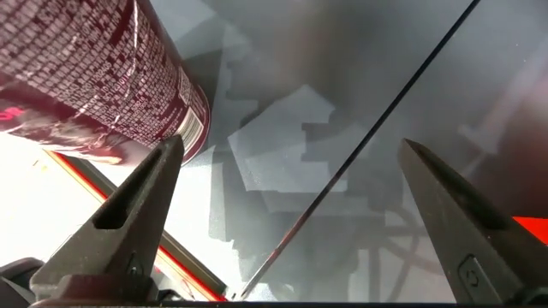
Find the depth of the surface at (x=491, y=130). [millimeters] approx. 194 mm
In this picture, how far from the camera is the surface at (x=378, y=219), in millimeters? approx. 178 mm
closer to camera: the surface at (x=263, y=208) or the surface at (x=467, y=55)? the surface at (x=263, y=208)
At what distance from the camera does the surface at (x=314, y=97) appear, in millimeters? approx. 193 mm
Estimate how far the surface at (x=314, y=97) lies from the surface at (x=263, y=208) in the physical scene. [millimeters] approx. 82 mm
